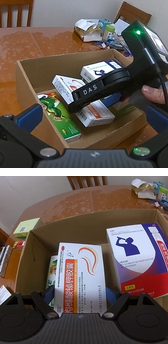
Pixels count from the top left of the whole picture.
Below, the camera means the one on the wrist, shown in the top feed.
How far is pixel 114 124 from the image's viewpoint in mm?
353

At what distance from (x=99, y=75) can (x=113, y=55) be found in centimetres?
11.0

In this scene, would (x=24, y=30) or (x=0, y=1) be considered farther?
(x=0, y=1)

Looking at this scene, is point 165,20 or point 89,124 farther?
point 165,20

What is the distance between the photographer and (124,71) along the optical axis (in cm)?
19.7

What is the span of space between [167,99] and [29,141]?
160 millimetres

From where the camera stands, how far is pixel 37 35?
0.61 meters

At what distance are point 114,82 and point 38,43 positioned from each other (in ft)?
1.45

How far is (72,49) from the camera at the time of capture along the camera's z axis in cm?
58.8

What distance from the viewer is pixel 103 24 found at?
29.65 inches

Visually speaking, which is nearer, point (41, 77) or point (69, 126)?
point (69, 126)

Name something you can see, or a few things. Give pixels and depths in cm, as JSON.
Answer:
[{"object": "desk", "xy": [11, 43], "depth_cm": 51.7}]

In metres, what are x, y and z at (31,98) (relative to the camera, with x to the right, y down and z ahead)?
(-0.080, 0.024, 0.235)

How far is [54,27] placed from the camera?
70.2 centimetres

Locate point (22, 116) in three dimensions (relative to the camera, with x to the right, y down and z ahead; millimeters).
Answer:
(-45, 24, 108)

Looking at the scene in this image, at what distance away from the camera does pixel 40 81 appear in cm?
34.4

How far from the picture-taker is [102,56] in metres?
0.41

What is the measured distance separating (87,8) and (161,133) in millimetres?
1410
